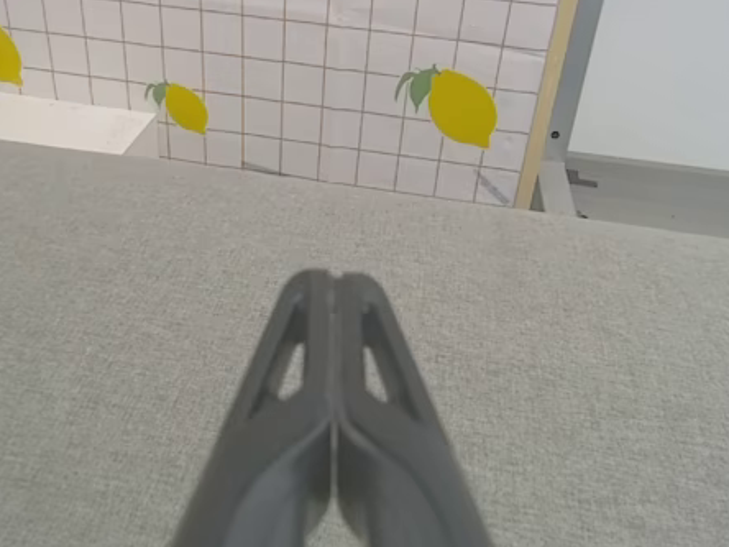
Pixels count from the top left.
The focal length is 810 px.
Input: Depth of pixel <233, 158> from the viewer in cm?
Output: 100.8 cm
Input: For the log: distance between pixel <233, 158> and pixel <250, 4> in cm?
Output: 19.8 cm
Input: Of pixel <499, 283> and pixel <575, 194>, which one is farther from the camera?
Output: pixel <575, 194>
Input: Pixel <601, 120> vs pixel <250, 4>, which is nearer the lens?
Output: pixel <250, 4>
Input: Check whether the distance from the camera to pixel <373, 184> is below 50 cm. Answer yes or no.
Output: no
